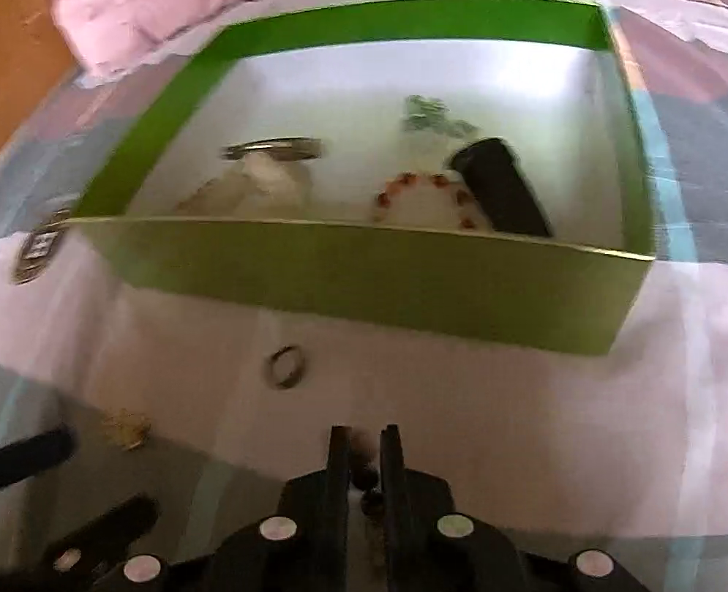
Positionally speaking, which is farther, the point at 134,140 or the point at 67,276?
the point at 67,276

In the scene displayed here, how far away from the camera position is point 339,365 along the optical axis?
7.98 inches

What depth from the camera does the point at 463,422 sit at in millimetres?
175

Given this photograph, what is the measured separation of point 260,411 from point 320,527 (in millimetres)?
128

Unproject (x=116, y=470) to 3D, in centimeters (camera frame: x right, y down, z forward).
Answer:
(-13.2, 9.0, 20.0)

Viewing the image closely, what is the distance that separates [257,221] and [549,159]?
175 millimetres

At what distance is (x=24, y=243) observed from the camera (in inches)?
13.72

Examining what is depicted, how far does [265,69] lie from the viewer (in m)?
0.33

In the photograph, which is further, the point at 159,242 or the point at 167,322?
the point at 167,322

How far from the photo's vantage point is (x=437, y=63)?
0.28 metres

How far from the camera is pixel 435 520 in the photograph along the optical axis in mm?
78

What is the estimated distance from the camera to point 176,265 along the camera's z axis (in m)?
0.22

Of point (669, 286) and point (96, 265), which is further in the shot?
point (96, 265)

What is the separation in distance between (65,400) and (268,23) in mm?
296

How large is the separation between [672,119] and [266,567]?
330mm

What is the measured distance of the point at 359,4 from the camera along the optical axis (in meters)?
0.26

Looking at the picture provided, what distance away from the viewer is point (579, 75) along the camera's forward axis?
0.832ft

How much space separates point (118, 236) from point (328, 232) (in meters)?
0.12

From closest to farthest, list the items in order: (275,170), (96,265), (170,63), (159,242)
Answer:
1. (159,242)
2. (275,170)
3. (96,265)
4. (170,63)

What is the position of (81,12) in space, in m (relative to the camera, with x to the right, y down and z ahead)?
(-0.413, -0.427, 0.467)

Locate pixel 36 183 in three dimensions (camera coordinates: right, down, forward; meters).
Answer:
(-0.381, -0.138, 0.411)

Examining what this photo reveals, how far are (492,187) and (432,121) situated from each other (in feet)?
0.31

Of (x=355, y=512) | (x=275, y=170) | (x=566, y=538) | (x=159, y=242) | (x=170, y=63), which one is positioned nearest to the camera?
(x=566, y=538)
